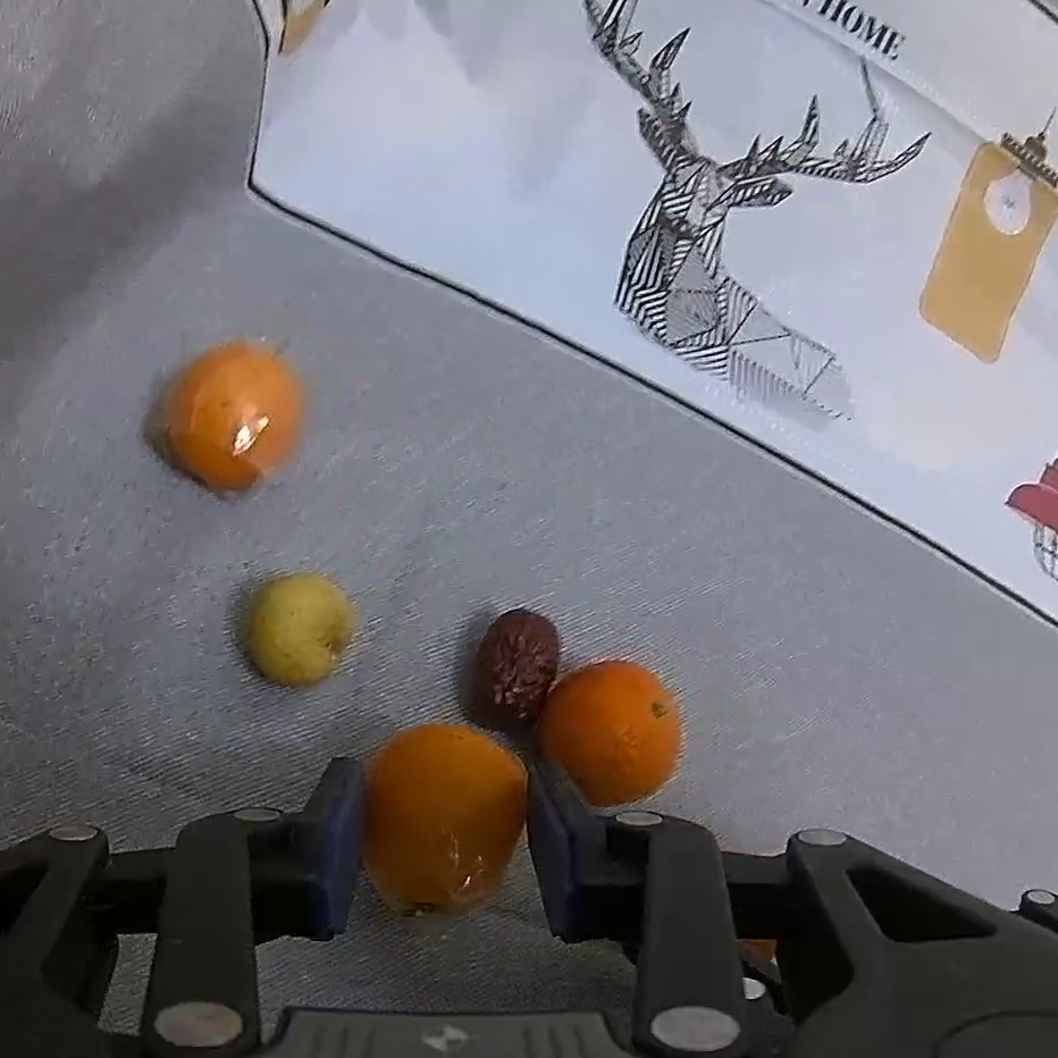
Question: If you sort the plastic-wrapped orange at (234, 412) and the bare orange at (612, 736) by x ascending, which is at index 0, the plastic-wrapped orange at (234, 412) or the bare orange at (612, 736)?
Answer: the plastic-wrapped orange

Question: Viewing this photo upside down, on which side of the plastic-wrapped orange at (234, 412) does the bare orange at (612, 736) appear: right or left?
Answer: left

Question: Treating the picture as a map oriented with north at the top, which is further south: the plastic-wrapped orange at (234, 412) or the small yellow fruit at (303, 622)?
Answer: the small yellow fruit

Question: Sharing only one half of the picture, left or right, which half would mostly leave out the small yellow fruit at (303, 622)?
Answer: right

